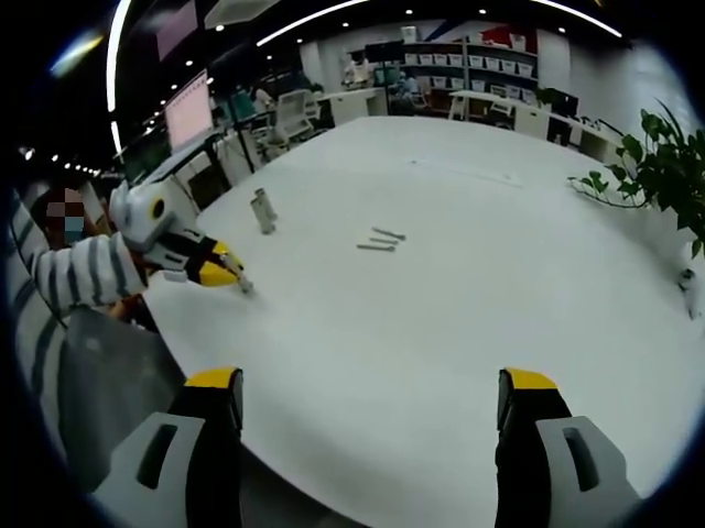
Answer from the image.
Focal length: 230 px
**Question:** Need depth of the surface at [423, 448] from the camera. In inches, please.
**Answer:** Its depth is about 5.7in.

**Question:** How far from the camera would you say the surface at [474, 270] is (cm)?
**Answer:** Close to 26.2cm.

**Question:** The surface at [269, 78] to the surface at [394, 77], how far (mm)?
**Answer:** 3515mm or so.

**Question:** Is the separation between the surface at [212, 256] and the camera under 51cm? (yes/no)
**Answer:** yes

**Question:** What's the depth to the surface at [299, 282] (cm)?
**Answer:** Looks like 28.9cm.

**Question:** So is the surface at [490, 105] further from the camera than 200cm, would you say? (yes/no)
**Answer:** yes

